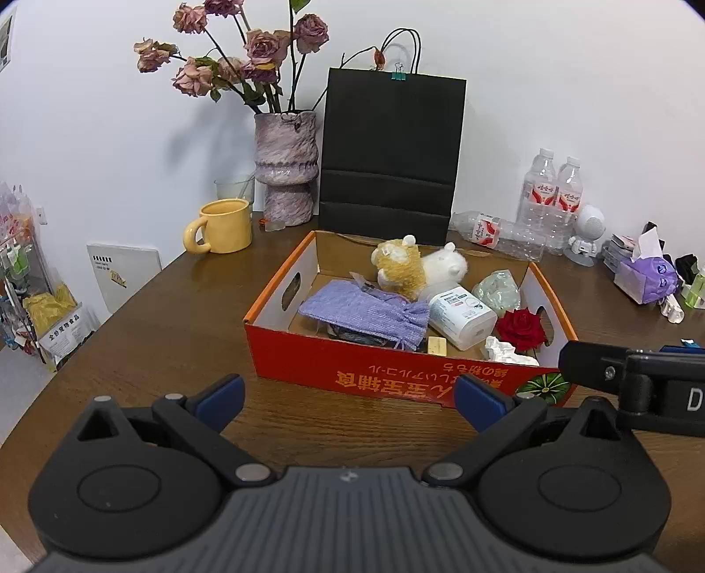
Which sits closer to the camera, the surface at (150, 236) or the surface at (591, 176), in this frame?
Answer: The surface at (591, 176).
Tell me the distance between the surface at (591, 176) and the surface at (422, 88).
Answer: 44.9 cm.
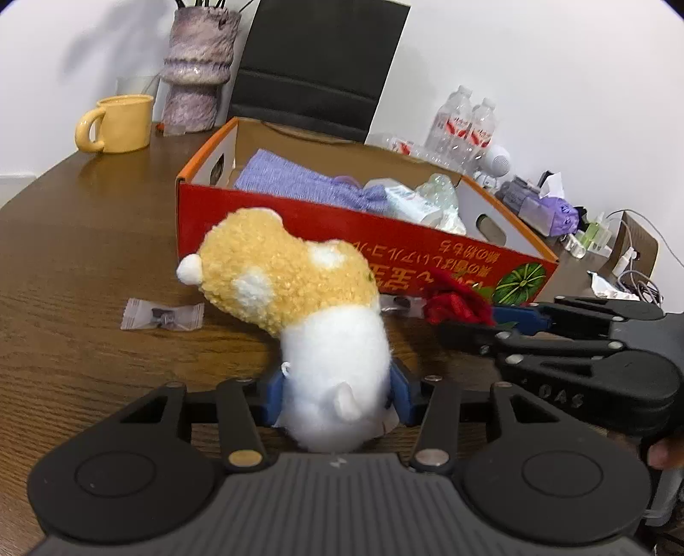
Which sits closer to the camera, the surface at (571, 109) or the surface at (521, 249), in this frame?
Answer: The surface at (521, 249).
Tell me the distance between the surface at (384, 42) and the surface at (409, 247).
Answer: 44.8 cm.
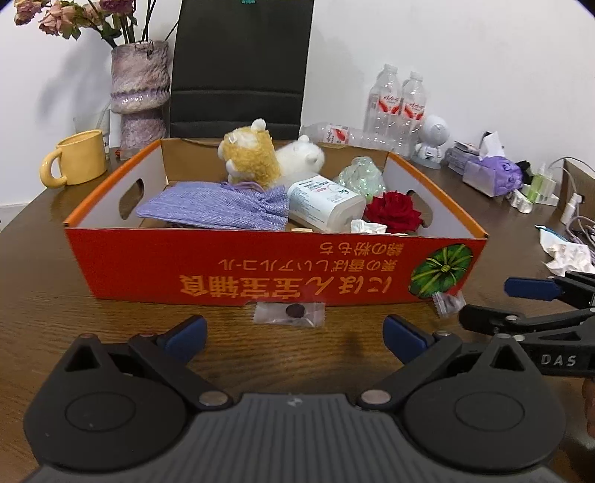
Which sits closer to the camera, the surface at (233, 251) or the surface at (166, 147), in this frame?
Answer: The surface at (233, 251).
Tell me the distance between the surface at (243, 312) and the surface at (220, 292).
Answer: 2.4 cm.
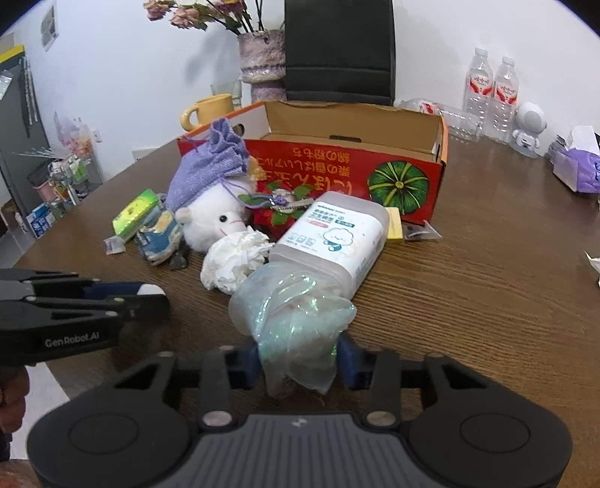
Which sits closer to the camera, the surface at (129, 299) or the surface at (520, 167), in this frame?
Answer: The surface at (129, 299).
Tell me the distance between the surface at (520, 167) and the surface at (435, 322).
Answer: 46.7 cm.
